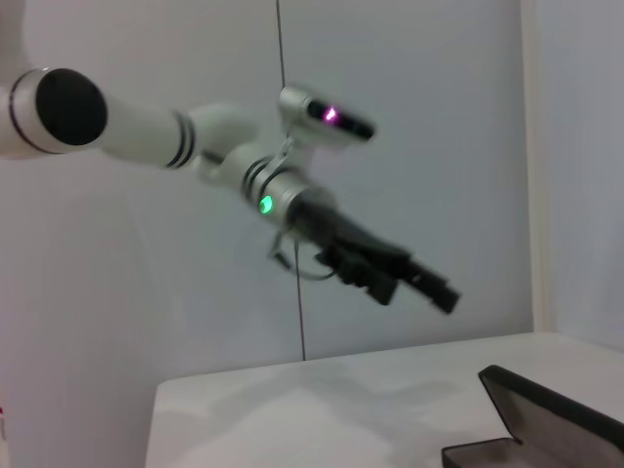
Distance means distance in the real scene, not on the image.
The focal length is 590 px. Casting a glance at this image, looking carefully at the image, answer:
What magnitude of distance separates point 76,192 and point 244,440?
38.2cm

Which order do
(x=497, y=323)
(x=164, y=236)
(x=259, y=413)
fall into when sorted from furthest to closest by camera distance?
(x=497, y=323)
(x=164, y=236)
(x=259, y=413)

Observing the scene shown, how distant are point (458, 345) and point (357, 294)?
0.580ft

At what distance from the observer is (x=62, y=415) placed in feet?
2.517

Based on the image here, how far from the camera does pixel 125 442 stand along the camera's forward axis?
2.599 ft

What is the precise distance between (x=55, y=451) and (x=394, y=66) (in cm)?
69.6

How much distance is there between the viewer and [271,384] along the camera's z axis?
2.468ft

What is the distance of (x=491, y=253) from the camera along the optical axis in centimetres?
94.1

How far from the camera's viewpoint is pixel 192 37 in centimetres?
77.2

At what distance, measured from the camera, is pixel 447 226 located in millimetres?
912

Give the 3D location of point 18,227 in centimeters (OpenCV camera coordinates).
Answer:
(-37.0, -1.0, 73.5)

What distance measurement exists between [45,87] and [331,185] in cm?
47.6

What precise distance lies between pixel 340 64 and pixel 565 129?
34.2cm

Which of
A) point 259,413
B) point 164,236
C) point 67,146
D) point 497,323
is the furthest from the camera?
point 497,323

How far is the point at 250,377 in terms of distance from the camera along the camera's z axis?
783mm

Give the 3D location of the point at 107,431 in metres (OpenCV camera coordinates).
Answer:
(-0.278, 0.258, 0.785)

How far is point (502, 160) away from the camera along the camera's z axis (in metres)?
0.932

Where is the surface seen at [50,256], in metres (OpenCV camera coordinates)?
(-0.337, 0.027, 0.748)

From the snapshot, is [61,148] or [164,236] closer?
[61,148]

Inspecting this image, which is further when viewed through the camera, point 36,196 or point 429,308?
point 429,308

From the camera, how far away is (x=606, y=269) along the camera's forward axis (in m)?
0.818

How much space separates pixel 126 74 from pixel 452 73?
46.7 centimetres

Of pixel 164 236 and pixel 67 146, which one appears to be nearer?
pixel 67 146
